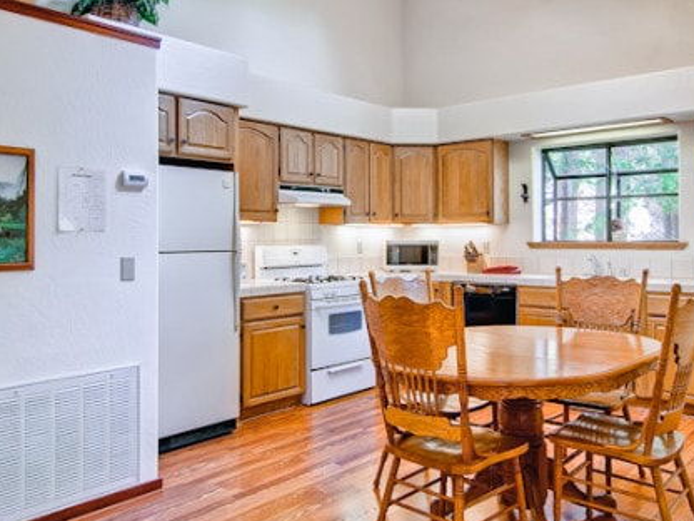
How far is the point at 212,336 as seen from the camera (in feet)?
12.9

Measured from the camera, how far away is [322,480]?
3211 millimetres

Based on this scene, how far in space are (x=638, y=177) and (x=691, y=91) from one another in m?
0.88

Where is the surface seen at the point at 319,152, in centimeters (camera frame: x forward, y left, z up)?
(498, 22, 86)

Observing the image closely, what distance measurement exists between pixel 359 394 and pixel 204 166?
2.11 metres

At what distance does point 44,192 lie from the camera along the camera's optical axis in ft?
8.98

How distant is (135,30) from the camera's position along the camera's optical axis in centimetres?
304

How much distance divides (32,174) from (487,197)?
372 centimetres

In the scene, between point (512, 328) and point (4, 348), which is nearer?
point (4, 348)

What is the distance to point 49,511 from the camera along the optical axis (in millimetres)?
2754

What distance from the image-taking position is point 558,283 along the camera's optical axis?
3.44 metres

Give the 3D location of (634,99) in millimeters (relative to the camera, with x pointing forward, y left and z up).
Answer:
(4524, -2110, 1182)

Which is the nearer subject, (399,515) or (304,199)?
(399,515)

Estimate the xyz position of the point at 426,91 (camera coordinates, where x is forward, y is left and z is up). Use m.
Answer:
(6.16, -0.79, 1.69)

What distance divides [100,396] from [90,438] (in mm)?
185

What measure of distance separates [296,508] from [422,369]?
1118mm

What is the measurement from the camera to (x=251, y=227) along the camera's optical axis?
4.89 metres

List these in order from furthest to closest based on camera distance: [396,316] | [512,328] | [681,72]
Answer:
[681,72] → [512,328] → [396,316]

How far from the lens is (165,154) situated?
3728mm

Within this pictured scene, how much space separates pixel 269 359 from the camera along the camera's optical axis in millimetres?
4328

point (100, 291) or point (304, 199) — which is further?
point (304, 199)

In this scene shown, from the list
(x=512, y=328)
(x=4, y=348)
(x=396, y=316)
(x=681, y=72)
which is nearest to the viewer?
(x=396, y=316)

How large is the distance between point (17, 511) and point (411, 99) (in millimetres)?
4931
